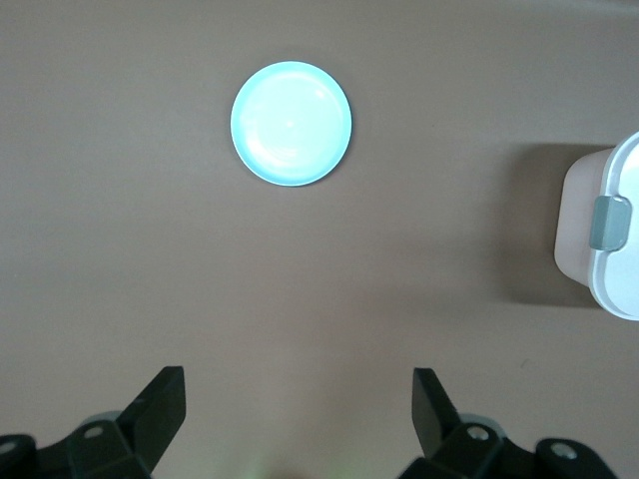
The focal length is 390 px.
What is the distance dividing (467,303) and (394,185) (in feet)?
0.755

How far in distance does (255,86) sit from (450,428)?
1.878 ft

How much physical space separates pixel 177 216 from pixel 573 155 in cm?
63.6

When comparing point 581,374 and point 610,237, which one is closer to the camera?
point 610,237

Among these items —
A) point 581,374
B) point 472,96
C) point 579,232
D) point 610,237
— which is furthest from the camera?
point 581,374

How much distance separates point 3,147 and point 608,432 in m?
1.120

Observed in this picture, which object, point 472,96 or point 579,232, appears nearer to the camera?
point 579,232

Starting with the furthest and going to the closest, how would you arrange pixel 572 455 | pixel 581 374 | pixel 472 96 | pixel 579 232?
pixel 581 374, pixel 472 96, pixel 579 232, pixel 572 455

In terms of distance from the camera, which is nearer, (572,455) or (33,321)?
(572,455)

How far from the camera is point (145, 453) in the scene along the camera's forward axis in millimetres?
122

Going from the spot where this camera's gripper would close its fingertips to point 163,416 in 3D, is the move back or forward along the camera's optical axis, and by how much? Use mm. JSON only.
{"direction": "back", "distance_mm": 33}

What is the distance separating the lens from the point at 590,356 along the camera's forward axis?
64.1 centimetres

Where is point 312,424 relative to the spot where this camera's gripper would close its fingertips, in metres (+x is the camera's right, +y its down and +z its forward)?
(-0.008, 0.256, 0.513)

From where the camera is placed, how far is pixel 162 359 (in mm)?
670

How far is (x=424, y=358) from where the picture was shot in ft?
2.141

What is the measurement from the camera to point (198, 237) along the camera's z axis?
636 mm

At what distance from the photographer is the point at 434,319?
64.2 cm

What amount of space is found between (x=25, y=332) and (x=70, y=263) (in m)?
0.155

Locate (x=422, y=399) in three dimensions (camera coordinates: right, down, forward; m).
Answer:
(0.036, 0.055, 0.137)

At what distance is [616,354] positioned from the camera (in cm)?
63.9

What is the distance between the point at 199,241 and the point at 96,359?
28.6 centimetres

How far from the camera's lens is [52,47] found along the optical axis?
60.1cm

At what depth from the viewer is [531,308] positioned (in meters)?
0.633

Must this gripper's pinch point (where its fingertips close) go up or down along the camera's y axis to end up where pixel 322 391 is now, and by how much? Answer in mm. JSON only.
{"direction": "down", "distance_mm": 194}

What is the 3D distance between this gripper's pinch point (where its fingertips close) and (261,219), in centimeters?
48.3

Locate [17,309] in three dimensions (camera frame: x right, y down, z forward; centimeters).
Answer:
(-53.0, 11.5, 66.6)

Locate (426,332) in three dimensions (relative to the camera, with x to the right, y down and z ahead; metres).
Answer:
(0.174, 0.149, 0.646)
